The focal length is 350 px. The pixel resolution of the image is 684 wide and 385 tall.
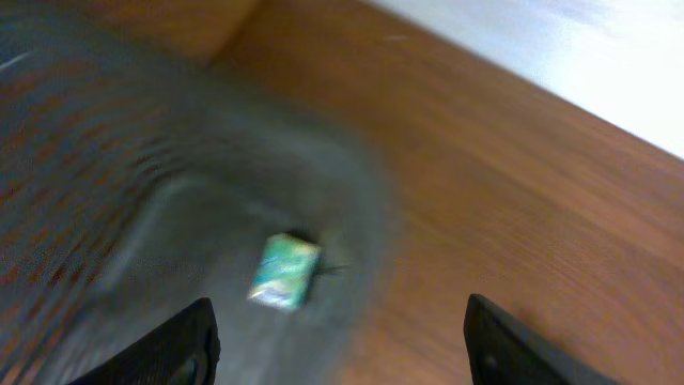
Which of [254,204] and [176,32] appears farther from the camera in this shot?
[176,32]

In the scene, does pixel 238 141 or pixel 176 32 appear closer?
pixel 238 141

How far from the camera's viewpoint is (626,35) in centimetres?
38.5

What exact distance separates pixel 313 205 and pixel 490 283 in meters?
0.253

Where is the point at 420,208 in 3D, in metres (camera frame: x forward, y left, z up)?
(0.473, -0.105, -0.020)

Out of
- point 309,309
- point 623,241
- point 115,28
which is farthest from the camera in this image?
point 115,28

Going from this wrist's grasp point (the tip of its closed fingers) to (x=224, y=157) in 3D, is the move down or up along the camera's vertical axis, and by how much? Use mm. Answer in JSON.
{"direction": "up", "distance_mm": 81}

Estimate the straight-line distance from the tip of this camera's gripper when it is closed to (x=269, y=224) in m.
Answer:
0.355

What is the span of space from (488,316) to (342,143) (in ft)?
1.394

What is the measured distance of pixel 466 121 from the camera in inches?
19.90

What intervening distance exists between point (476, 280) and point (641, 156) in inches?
12.23

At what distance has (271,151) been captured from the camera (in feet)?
1.581

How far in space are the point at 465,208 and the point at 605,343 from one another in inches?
9.49

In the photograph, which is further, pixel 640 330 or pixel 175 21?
pixel 175 21

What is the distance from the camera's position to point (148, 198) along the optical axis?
1.385 feet

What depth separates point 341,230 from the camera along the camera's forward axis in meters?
0.460

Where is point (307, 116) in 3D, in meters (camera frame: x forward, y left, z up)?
(0.502, 0.053, 0.112)

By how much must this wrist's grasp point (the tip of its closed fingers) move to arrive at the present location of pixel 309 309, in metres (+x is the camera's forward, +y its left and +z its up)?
(0.337, 0.042, -0.111)

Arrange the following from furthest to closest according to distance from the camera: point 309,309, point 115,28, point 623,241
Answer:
point 115,28, point 623,241, point 309,309

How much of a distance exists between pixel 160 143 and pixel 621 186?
0.634 meters

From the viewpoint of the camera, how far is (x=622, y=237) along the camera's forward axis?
46.8 centimetres

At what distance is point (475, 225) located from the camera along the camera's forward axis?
0.469m

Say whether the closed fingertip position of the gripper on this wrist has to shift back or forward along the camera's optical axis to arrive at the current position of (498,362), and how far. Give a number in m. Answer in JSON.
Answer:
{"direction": "back", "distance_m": 0.024}

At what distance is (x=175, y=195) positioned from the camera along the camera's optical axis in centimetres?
43.7

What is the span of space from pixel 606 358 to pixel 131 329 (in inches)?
22.82

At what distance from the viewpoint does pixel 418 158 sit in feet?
1.608

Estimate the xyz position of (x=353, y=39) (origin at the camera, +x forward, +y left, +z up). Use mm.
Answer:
(536, -15, 239)
